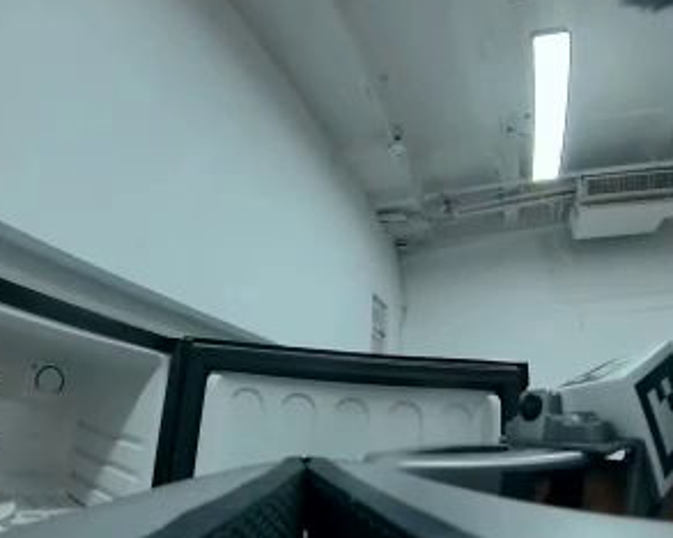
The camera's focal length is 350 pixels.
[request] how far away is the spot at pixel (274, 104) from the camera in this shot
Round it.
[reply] 1.85 m.
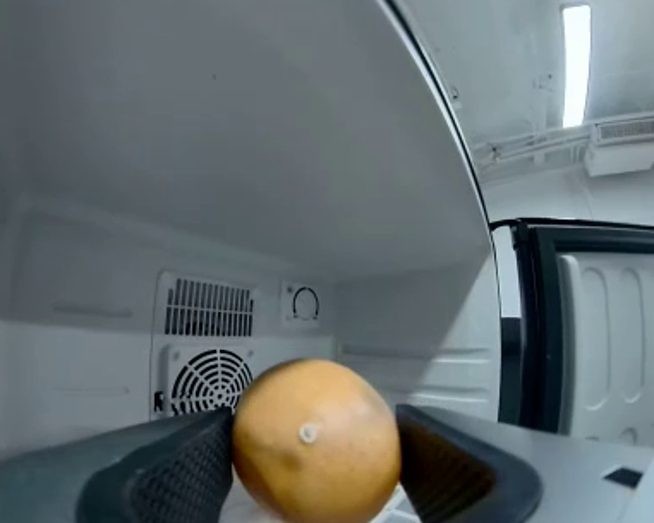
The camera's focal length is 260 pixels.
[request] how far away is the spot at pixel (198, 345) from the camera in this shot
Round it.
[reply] 0.20 m.
